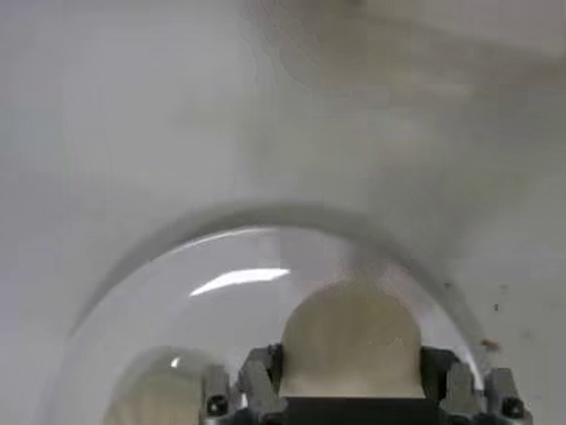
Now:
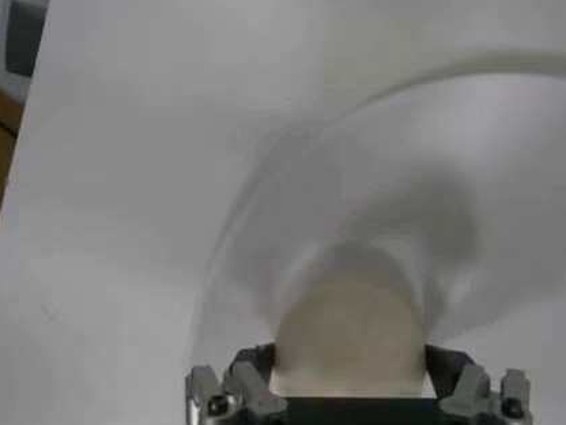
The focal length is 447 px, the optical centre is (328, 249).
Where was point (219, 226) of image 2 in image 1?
[62, 341]
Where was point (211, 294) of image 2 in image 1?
[50, 399]
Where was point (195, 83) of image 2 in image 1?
[40, 232]
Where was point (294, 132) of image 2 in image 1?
[120, 266]
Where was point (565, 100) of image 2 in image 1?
[302, 241]
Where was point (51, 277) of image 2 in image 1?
out of view
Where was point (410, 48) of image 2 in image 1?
[204, 202]
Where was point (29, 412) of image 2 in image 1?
out of view
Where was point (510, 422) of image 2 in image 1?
on the gripper
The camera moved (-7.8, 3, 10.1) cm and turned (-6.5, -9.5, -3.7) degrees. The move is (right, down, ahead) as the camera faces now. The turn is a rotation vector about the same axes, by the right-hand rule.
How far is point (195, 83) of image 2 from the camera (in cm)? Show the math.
Match in image 1: (40, 232)
Lens distortion: small
Without the rotation = (40, 232) rotated by (6.5, 9.5, 3.7) degrees = (136, 169)
Disparity in y = 169 − 83 = 86 px
Pixels from centre = 169 − 249 = -80 px
Depth = (focal length × move down − pixels from centre × move ahead) ÷ disparity = (447 × 3 − (-80) × 10.1) ÷ 86 = (1341 − (-808)) ÷ 86 = 2149 ÷ 86 = 25.0 cm
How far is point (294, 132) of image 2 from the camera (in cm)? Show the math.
Match in image 1: (120, 266)
Lens distortion: small
Without the rotation = (120, 266) rotated by (6.5, 9.5, 3.7) degrees = (205, 205)
Disparity in x = 205 − 294 = -89 px
Pixels from centre = 205 − 328 = -123 px
Depth = (focal length × move right − pixels from centre × move ahead) ÷ disparity = (447 × (-7.8) − (-123) × 10.1) ÷ (-89) = (-3486.6 − (-1242.3)) ÷ (-89) = -2244.3 ÷ (-89) = 25.2 cm
